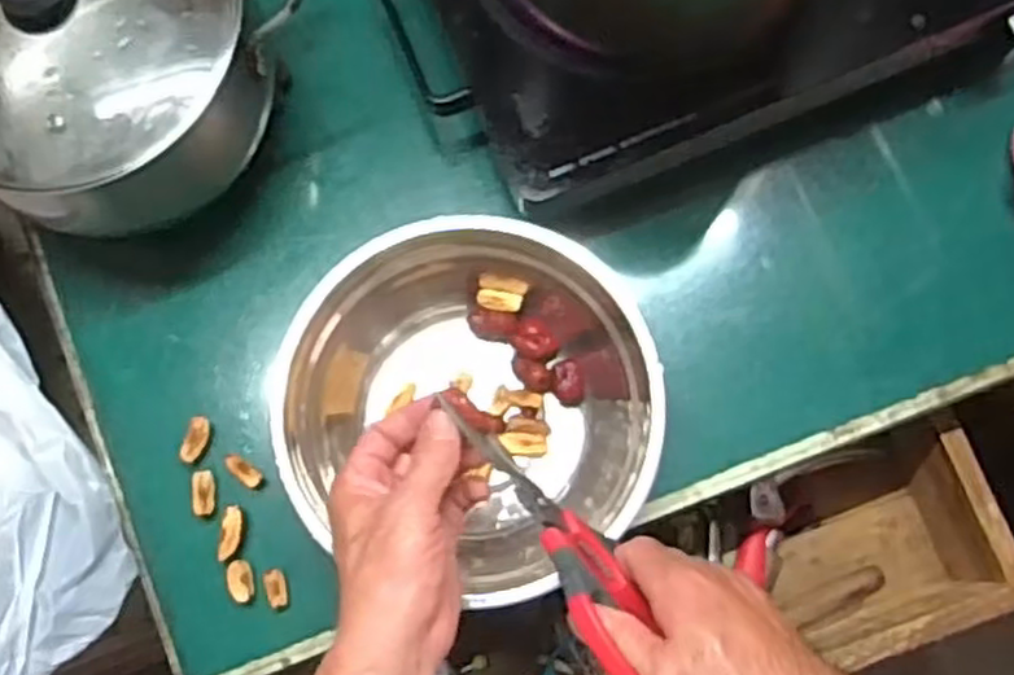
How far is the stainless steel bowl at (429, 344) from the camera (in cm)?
58.1
